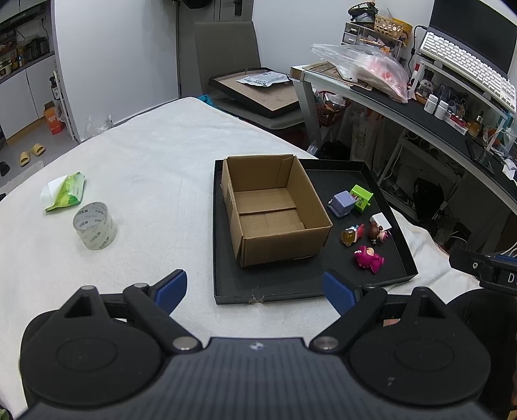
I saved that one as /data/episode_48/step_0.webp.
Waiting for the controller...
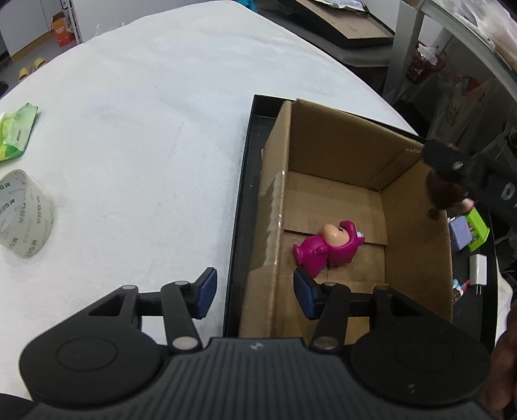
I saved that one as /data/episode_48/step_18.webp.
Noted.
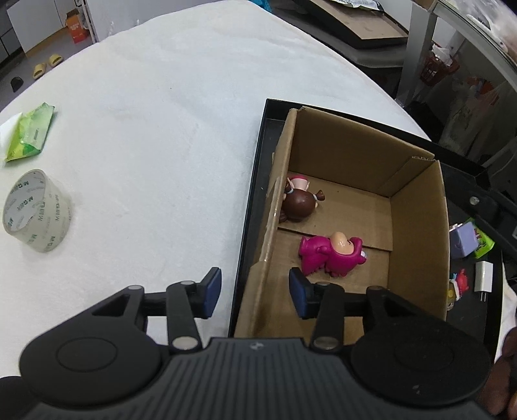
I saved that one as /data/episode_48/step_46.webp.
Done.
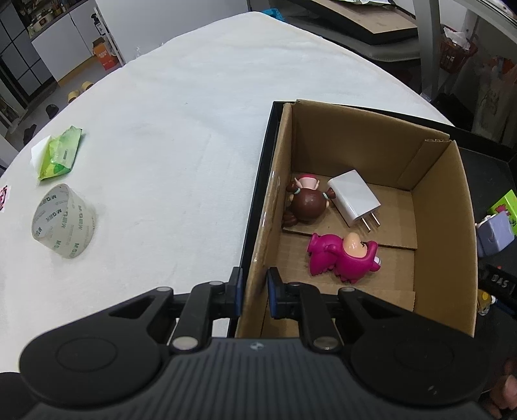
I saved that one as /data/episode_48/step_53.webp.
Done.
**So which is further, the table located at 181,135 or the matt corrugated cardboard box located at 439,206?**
the table

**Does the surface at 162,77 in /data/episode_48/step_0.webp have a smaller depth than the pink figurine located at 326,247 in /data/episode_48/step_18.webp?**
no

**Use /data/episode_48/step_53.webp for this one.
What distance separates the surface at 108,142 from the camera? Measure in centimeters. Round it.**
around 32 cm

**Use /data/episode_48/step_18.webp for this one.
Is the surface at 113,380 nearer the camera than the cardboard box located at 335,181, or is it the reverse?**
the surface at 113,380

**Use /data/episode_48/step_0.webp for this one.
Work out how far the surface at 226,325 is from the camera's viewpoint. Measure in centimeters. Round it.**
around 33 cm

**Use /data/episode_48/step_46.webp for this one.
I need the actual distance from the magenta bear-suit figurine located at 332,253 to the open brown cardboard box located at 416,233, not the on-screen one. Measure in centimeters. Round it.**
around 9 cm

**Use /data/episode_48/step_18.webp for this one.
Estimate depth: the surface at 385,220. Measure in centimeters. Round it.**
around 24 cm

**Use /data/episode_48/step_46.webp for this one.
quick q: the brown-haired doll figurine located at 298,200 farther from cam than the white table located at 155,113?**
no

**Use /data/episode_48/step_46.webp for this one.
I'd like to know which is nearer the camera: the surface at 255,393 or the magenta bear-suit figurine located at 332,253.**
the surface at 255,393

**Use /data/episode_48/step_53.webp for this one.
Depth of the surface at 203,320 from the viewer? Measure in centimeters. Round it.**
around 7 cm

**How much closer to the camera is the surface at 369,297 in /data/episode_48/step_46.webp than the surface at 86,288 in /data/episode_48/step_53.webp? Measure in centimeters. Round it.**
13 cm

